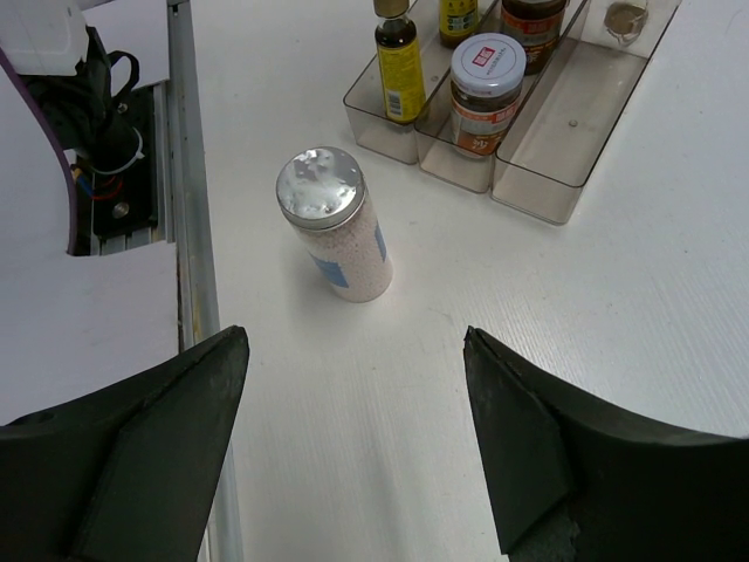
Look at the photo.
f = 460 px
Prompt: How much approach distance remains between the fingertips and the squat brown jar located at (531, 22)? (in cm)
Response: 38.5 cm.

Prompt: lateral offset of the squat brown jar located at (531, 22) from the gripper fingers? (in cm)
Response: Right by 15.2 cm.

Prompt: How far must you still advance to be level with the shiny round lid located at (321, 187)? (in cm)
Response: 15.4 cm.

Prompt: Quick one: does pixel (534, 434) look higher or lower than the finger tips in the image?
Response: Lower.

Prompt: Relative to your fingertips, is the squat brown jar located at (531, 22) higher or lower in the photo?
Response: Higher.

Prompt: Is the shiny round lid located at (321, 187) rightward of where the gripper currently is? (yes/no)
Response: No.

